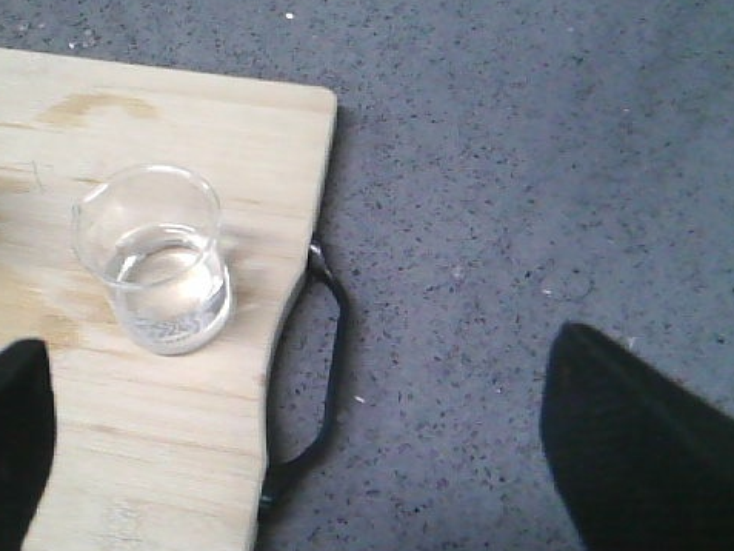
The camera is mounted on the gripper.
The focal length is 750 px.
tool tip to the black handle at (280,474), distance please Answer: It measures 166 mm.
